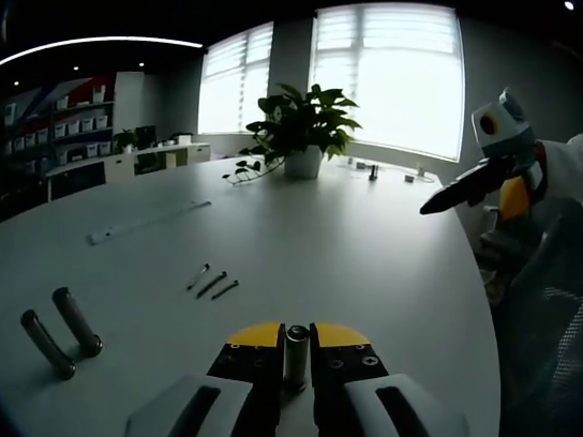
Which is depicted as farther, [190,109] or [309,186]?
[190,109]

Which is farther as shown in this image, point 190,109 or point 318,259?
point 190,109

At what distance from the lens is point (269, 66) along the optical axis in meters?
2.518

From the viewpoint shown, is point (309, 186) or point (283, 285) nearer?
point (283, 285)

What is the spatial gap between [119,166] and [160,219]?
2.475 m

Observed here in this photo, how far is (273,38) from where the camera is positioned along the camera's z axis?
2.341m

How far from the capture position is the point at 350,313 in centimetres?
21.1

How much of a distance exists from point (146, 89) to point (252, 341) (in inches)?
222.57

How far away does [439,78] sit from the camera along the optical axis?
154.8 cm

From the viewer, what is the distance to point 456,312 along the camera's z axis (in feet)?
0.653

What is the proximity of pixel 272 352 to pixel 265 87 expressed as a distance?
326.3 centimetres

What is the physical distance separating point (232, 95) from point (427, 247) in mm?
3585

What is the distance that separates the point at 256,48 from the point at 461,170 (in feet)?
10.123

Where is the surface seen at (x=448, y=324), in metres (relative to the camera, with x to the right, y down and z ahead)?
(0.171, 0.114, 0.184)

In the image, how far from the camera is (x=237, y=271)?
268 millimetres

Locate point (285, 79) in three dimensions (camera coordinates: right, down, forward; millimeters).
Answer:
(-77, -1733, 2454)

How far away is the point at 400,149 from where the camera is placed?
2.001 m

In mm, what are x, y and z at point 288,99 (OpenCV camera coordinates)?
(-10, -417, 715)

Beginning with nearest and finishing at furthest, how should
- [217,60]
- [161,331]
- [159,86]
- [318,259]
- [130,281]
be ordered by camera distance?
[161,331]
[130,281]
[318,259]
[217,60]
[159,86]

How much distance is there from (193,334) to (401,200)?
2.169ft

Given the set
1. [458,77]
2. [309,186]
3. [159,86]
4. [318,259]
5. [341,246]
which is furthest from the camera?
[159,86]

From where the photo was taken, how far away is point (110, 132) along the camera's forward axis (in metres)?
3.322

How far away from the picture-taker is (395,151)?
6.660 feet
